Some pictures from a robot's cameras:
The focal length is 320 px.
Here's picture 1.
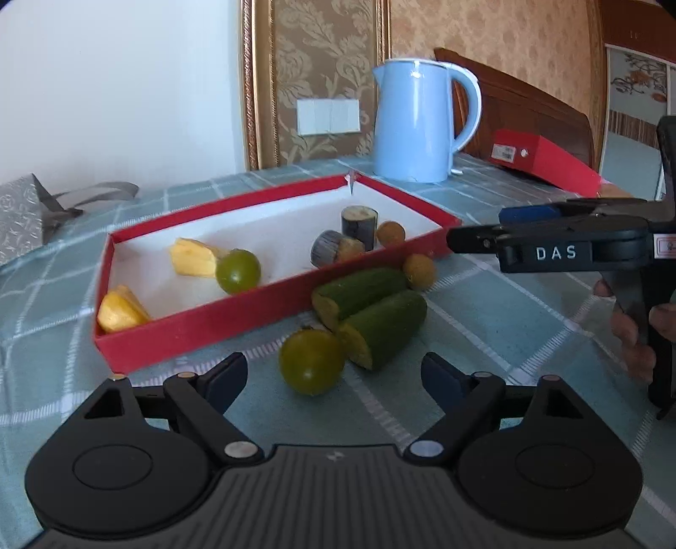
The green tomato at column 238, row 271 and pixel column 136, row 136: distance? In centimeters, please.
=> 62.2
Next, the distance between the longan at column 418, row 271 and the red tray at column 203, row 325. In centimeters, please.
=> 15.9
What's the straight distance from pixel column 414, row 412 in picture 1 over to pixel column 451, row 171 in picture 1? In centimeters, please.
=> 53.1
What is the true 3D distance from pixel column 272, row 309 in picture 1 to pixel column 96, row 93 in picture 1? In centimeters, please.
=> 71.8
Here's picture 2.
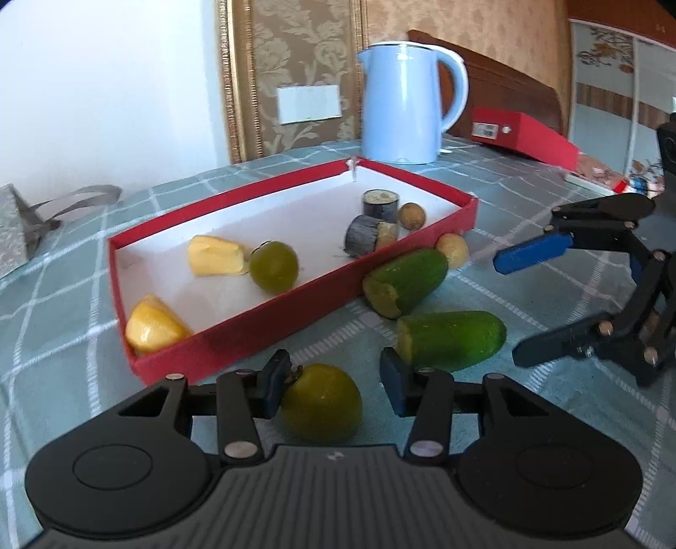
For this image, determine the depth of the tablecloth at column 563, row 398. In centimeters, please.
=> 13.6
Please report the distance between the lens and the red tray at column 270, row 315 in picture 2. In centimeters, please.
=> 16.8
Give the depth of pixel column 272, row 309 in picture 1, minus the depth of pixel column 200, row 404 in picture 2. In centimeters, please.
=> 11.7
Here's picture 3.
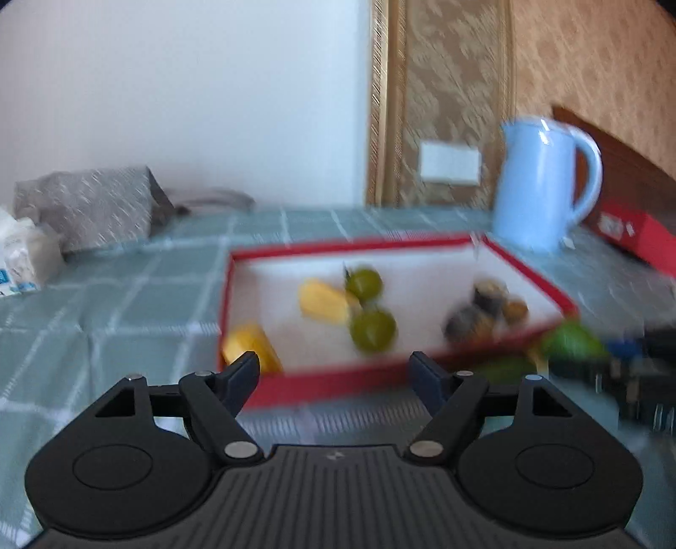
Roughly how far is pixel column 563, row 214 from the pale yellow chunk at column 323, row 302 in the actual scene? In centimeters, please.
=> 48.8
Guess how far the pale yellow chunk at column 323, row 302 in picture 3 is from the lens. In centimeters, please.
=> 26.0
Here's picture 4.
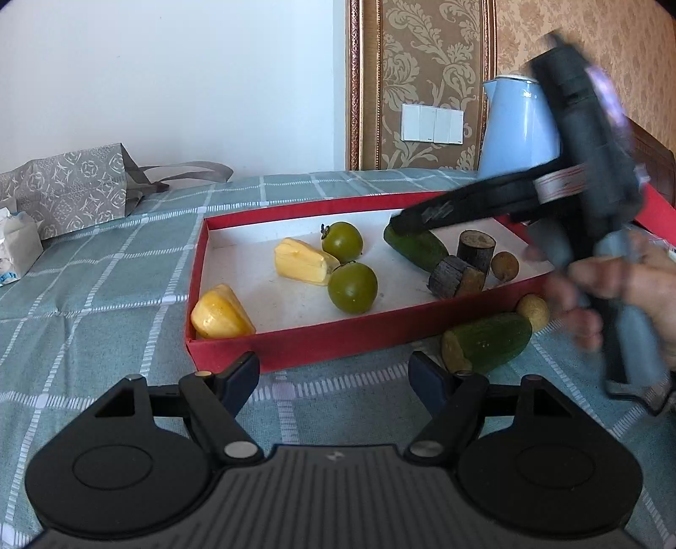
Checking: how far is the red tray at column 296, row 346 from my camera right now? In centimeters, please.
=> 17.1
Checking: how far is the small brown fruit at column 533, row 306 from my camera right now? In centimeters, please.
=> 19.8
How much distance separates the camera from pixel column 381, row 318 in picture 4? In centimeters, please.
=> 17.6
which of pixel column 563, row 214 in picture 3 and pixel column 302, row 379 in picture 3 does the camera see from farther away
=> pixel column 563, row 214 in picture 3
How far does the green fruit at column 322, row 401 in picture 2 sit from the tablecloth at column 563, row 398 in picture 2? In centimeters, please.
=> 13.7
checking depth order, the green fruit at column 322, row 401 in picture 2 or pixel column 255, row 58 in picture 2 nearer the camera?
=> green fruit at column 322, row 401 in picture 2
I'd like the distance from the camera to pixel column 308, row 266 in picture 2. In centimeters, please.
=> 25.1
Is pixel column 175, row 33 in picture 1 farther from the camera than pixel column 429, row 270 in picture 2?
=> yes
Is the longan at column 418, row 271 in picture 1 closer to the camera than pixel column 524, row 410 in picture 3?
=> no
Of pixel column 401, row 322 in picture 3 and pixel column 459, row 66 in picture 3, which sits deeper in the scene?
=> pixel column 459, row 66 in picture 3
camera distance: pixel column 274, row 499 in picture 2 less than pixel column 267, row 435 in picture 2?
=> yes
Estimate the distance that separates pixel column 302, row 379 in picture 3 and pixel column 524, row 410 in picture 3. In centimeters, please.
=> 12.8
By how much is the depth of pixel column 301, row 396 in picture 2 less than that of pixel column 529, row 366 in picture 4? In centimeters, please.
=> 5.9
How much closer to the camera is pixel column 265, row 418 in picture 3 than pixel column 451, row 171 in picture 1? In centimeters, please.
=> 38.1
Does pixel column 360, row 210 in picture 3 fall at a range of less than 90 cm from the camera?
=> yes
